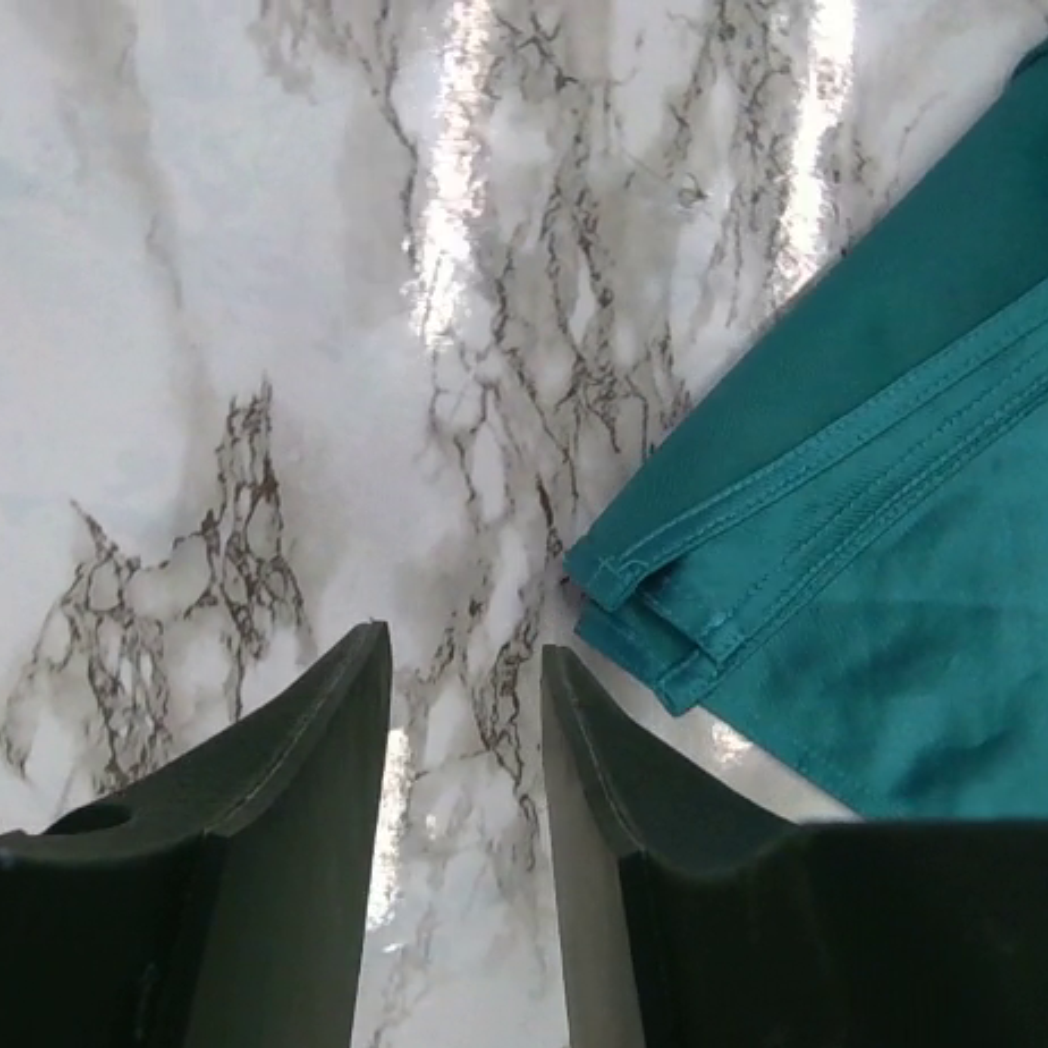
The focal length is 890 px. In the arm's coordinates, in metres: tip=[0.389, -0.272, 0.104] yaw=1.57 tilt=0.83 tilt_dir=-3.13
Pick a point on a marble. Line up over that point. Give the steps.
Marble: at (209, 334)
Going straight down, the gripper lands at: (474, 613)
Error right in the picture ≈ -0.066 m
Error up in the picture ≈ 0.071 m
Picture right, in the arm's axes = (cos(yaw), sin(yaw)) = (cos(1.57), sin(1.57)) = (0.001, 1.000)
Picture up, in the arm's axes = (-sin(yaw), cos(yaw)) = (-1.000, 0.001)
Move = error right * picture right + error up * picture up = -0.066 * (0.001, 1.000) + 0.071 * (-1.000, 0.001) = (-0.071, -0.066) m
New position = tip + move = (0.389, -0.272) + (-0.071, -0.066) = (0.318, -0.338) m
Distance to move = sqrt((-0.071)^2 + (-0.066)^2) = 0.097 m
Lined up before moving (within 0.02 m)? 0.097 >= 0.02, so no
